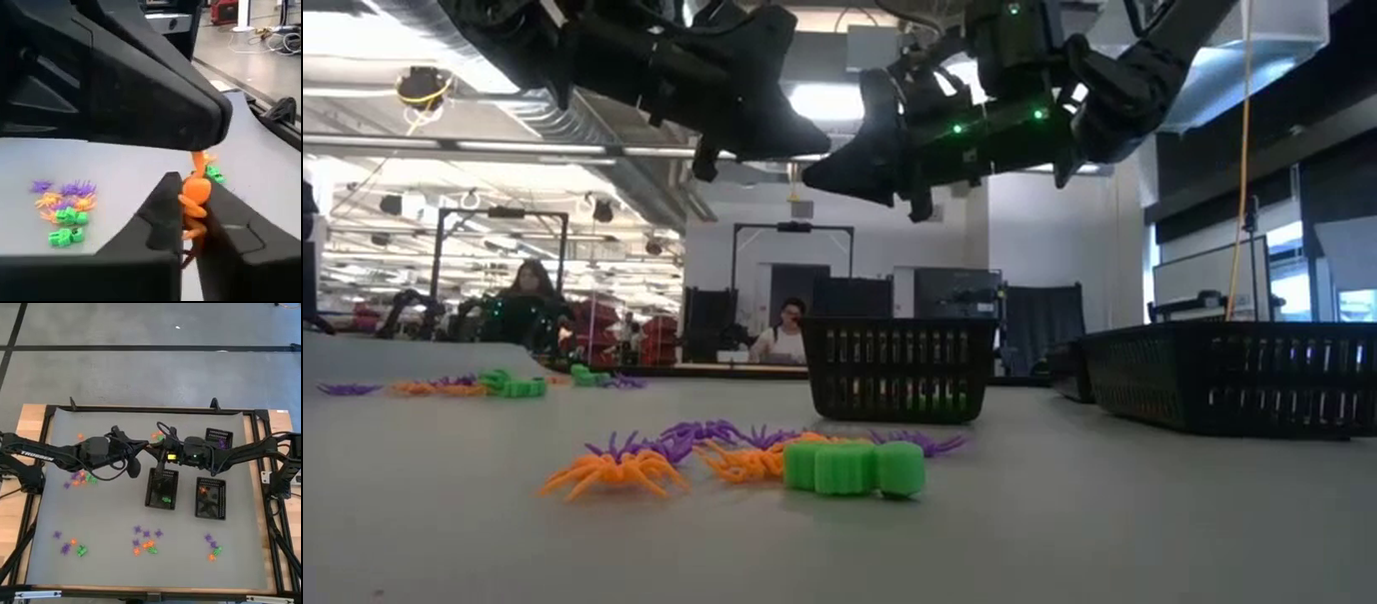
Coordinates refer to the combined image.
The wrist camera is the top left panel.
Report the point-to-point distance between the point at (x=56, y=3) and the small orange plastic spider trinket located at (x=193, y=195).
approximately 6.7 cm
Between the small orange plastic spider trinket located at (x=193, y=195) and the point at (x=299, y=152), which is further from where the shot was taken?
the point at (x=299, y=152)
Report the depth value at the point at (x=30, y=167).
approximately 48.2 cm
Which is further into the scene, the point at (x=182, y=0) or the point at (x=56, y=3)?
the point at (x=182, y=0)
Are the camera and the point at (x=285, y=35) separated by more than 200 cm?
yes
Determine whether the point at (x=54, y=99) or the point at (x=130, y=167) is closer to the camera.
the point at (x=54, y=99)
